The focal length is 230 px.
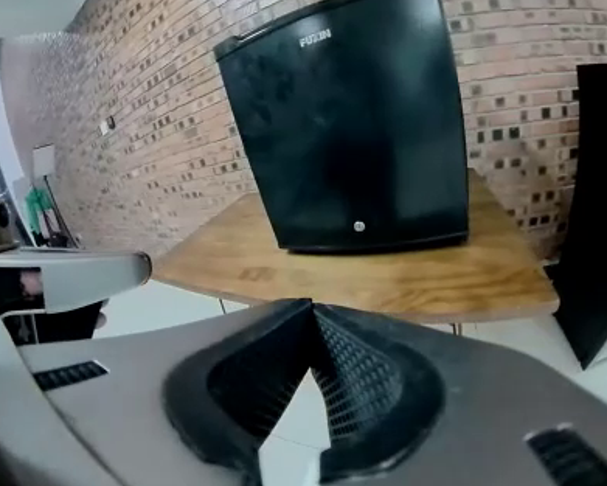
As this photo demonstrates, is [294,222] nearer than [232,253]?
Yes

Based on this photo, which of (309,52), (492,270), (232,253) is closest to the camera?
(309,52)

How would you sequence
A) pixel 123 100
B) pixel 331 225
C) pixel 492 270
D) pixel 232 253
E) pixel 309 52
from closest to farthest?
1. pixel 309 52
2. pixel 492 270
3. pixel 331 225
4. pixel 232 253
5. pixel 123 100

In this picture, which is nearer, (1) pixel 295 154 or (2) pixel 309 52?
(2) pixel 309 52

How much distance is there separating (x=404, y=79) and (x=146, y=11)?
60.64 inches

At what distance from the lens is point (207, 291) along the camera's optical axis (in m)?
0.570

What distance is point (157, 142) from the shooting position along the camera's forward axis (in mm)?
1269

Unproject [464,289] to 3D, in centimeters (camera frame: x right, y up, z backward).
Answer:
(25.6, -8.7, -34.0)

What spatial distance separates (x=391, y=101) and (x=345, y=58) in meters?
0.101

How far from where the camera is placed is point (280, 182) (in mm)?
460

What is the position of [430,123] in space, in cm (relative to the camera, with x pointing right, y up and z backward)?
(20.1, 17.8, -30.3)

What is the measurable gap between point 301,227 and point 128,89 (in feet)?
5.242

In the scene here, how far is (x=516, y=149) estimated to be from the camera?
672mm

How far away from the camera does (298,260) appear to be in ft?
1.839

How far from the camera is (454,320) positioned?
32.6cm

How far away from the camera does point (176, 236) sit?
1763 mm

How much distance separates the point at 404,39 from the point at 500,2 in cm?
74.8

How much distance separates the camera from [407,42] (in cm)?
24.1

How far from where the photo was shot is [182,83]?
97.3 cm

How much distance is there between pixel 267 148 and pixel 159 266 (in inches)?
22.10

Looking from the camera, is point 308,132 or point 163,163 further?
point 163,163

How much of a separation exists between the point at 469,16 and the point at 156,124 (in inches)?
66.63

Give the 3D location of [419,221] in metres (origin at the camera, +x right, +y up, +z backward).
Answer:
(0.215, 0.033, -0.407)
